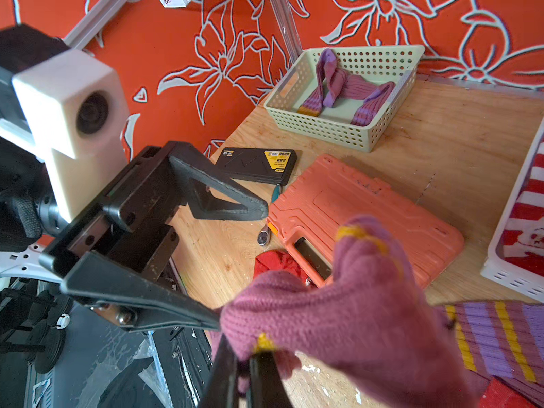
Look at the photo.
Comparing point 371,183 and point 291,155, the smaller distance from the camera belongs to point 371,183.
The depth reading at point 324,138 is fifty-seven centimetres.
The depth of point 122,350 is fifty-four centimetres.
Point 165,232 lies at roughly sixteen centimetres from the camera.
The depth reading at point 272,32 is seventy-four centimetres.
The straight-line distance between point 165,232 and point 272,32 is eighty centimetres.
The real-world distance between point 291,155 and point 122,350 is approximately sixty-two centimetres.
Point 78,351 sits fifty-nine centimetres from the camera.
